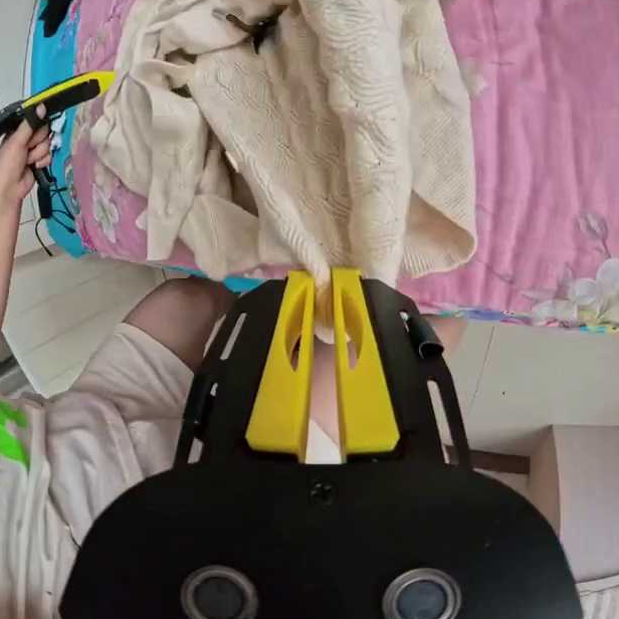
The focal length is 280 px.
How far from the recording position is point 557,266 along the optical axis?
156mm

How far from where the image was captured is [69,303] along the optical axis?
35.82 inches

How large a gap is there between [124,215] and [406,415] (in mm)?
478

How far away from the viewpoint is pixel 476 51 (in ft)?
0.37

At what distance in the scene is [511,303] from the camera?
19.4 centimetres

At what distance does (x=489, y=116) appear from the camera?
0.13 meters

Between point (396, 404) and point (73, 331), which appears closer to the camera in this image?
point (396, 404)

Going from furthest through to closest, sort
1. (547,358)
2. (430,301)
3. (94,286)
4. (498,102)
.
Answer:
(94,286), (547,358), (430,301), (498,102)

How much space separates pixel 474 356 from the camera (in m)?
0.76

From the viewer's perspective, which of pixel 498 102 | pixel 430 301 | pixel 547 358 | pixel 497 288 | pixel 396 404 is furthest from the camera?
pixel 547 358

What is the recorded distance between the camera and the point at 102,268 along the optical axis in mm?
1023

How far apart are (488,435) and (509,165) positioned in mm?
1089

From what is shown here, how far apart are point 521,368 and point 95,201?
113.8 cm

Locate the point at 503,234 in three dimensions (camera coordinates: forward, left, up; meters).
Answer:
(0.166, -0.138, 0.049)

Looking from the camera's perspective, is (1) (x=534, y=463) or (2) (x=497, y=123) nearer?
(2) (x=497, y=123)

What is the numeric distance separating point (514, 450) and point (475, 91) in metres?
1.24

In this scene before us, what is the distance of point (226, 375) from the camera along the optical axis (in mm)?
77

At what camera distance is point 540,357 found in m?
0.66

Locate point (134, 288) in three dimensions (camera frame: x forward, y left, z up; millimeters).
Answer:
(1177, 823, 75)

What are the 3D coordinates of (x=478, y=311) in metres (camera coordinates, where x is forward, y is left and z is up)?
(0.222, -0.149, -0.005)

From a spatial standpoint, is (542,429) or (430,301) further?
(542,429)

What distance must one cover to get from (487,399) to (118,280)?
1536 millimetres

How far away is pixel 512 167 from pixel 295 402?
0.19 meters
